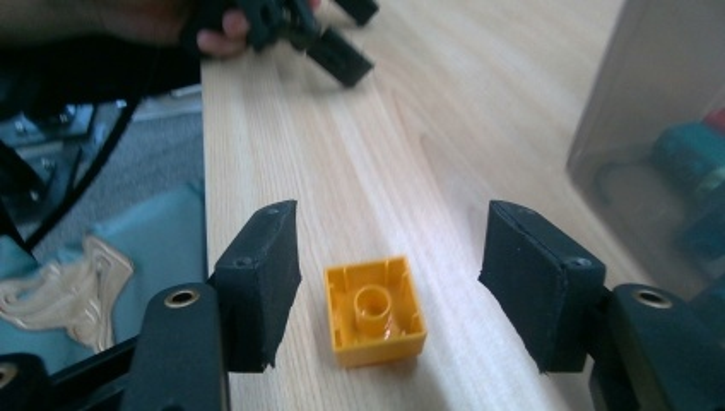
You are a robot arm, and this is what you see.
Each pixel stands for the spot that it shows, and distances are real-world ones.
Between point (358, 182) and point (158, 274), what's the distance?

14 cm

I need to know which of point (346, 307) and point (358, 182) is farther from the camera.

point (358, 182)

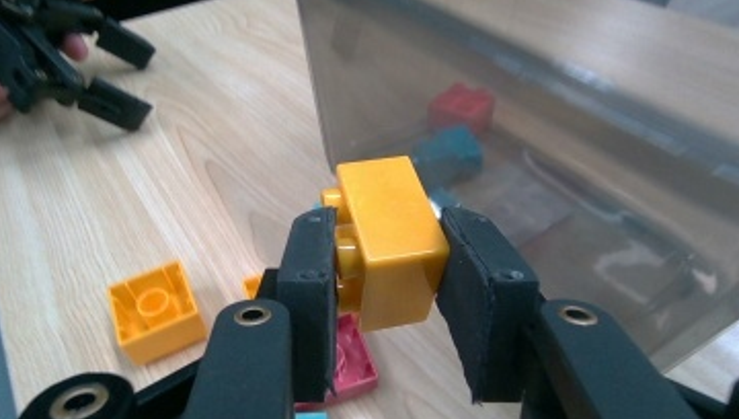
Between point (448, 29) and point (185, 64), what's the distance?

32 cm

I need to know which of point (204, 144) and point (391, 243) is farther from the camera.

point (204, 144)

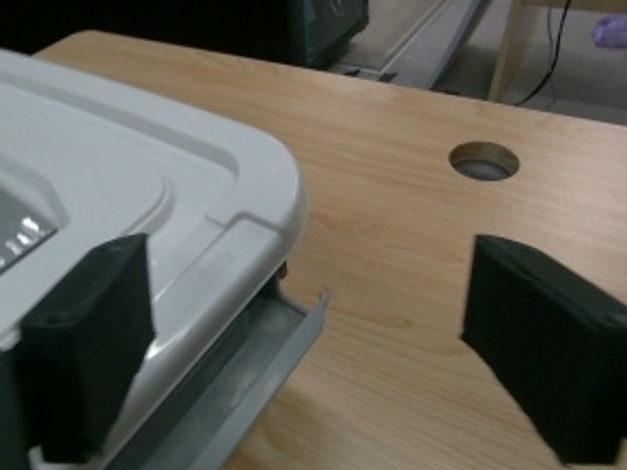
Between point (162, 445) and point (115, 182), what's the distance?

10 cm

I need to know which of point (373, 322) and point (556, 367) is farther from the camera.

point (373, 322)

